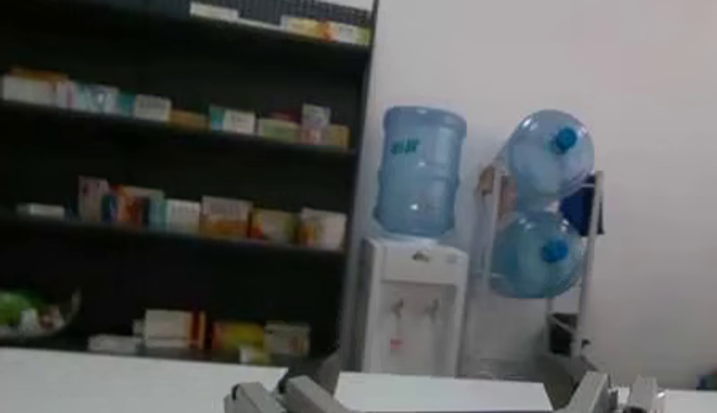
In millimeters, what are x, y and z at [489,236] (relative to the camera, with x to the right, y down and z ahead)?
(418, 96, 1631)

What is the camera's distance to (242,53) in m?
1.777

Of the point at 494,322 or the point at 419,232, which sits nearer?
the point at 419,232

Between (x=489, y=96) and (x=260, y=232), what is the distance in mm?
948

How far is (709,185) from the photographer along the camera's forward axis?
199.8cm

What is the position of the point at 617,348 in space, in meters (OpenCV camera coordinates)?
(1.047, 0.570, 1.989)

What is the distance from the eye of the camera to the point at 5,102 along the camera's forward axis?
154.2cm

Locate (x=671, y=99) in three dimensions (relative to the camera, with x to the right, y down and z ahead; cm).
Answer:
(123.1, -42.3, 196.8)

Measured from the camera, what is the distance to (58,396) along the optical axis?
485 millimetres

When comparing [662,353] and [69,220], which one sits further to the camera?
[662,353]

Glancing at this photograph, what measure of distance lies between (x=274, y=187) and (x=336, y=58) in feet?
1.554

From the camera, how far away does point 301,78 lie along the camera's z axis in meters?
1.829

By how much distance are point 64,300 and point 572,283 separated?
1.597 metres

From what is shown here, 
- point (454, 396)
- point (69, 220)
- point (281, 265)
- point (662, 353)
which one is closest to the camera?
point (454, 396)

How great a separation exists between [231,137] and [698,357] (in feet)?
6.630

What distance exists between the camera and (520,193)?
5.312ft

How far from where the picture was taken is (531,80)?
1924 millimetres

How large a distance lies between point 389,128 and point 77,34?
3.341 feet

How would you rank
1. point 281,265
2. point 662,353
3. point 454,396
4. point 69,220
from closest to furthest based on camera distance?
point 454,396
point 69,220
point 281,265
point 662,353

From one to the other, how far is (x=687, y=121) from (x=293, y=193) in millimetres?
1557

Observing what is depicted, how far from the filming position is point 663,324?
200.3 cm

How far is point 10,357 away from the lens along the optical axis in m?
0.567

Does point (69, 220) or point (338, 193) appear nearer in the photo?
point (69, 220)
